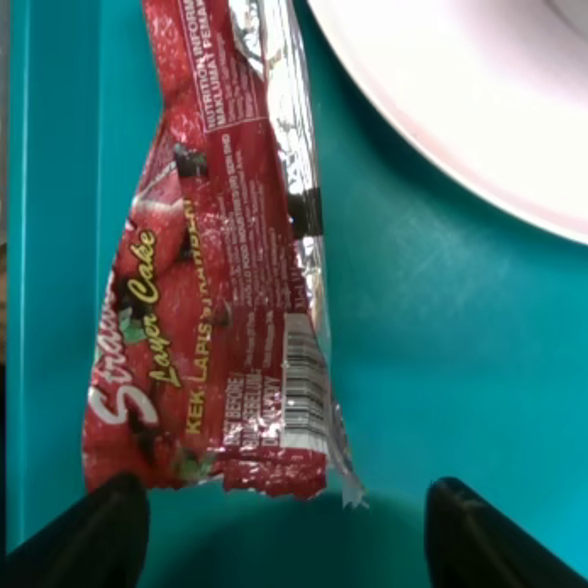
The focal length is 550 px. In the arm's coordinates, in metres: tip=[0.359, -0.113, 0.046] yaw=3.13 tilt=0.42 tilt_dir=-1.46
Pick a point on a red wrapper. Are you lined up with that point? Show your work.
Red wrapper: at (214, 407)
Spot straight below the gripper: (293, 440)
Offset right in the picture ≈ -0.020 m
Offset up in the picture ≈ 0.007 m
Picture right, in the arm's axes = (cos(yaw), sin(yaw)) = (cos(3.13), sin(3.13)) = (-1.000, 0.012)
Picture up, in the arm's axes = (-sin(yaw), cos(yaw)) = (-0.012, -1.000)
Move = offset right * picture right + offset up * picture up = -0.020 * (-1.000, 0.012) + 0.007 * (-0.012, -1.000) = (0.020, -0.007) m
New position = tip + move = (0.359, -0.113) + (0.020, -0.007) = (0.379, -0.120) m
Distance to move = sqrt(0.020^2 + (-0.007)^2) = 0.021 m
Lined up (within 0.02 m)? 0.021 >= 0.02, so no
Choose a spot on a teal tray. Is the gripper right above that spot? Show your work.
Teal tray: at (568, 373)
Spot straight below the gripper: (293, 440)
Offset right in the picture ≈ 0.070 m
Offset up in the picture ≈ 0.015 m
Picture right, in the arm's axes = (cos(yaw), sin(yaw)) = (cos(3.13), sin(3.13)) = (-1.000, 0.012)
Picture up, in the arm's axes = (-sin(yaw), cos(yaw)) = (-0.012, -1.000)
Move = offset right * picture right + offset up * picture up = 0.070 * (-1.000, 0.012) + 0.015 * (-0.012, -1.000) = (-0.070, -0.014) m
New position = tip + move = (0.359, -0.113) + (-0.070, -0.014) = (0.289, -0.127) m
Distance to move = sqrt((-0.070)^2 + (-0.014)^2) = 0.071 m
Lined up (within 0.02 m)? 0.071 >= 0.02, so no
